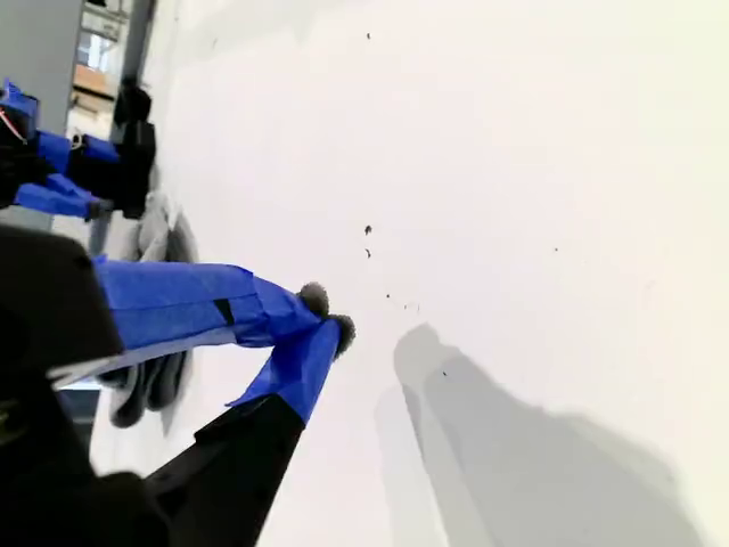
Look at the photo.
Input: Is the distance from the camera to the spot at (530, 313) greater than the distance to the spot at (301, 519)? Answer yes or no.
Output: No
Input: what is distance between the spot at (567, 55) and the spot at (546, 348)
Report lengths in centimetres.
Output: 6.9
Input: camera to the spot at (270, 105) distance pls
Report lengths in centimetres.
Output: 26.9
